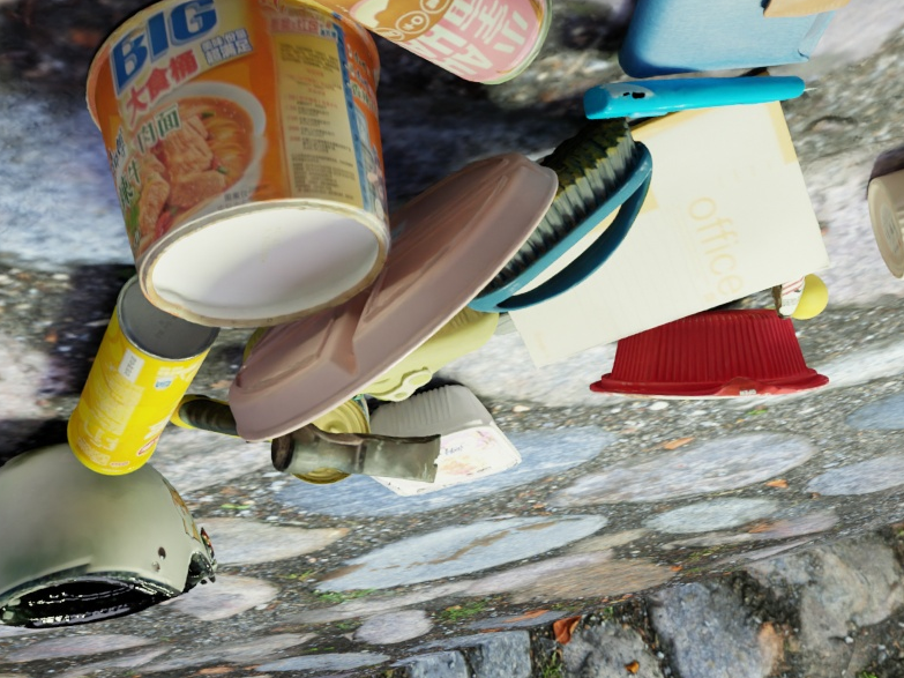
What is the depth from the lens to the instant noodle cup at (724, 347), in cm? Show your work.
Opposite edges: (589, 388), (828, 379)
Actual size across the line of sight ≈ 20.0 cm
Size in the image = sqrt((828 - 589)^2 + (388 - 379)^2) = 239 px
Focal length ≈ 1060 px
Distance from the camera = focal length * actual size / size in the image = 1060 * 20.0 / 239 = 88.7 cm
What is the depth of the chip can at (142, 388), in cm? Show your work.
Opposite edges: (171, 314), (87, 468)
Actual size across the line of sight ≈ 12.7 cm
Size in the image = sqrt((171 - 87)^2 + (468 - 314)^2) = 175 px
Distance from the camera = focal length * actual size / size in the image = 1060 * 12.7 / 175 = 76.9 cm
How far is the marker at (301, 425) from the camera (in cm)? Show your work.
Opposite edges: (239, 437), (367, 425)
Actual size across the line of sight ≈ 12.3 cm
Size in the image = sqrt((367 - 239)^2 + (437 - 425)^2) = 129 px
Distance from the camera = focal length * actual size / size in the image = 1060 * 12.3 / 129 = 101.1 cm
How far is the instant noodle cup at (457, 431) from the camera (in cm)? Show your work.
Opposite edges: (372, 477), (509, 440)
Actual size across the line of sight ≈ 14.1 cm
Size in the image = sqrt((509 - 372)^2 + (477 - 440)^2) = 142 px
Distance from the camera = focal length * actual size / size in the image = 1060 * 14.1 / 142 = 105.3 cm
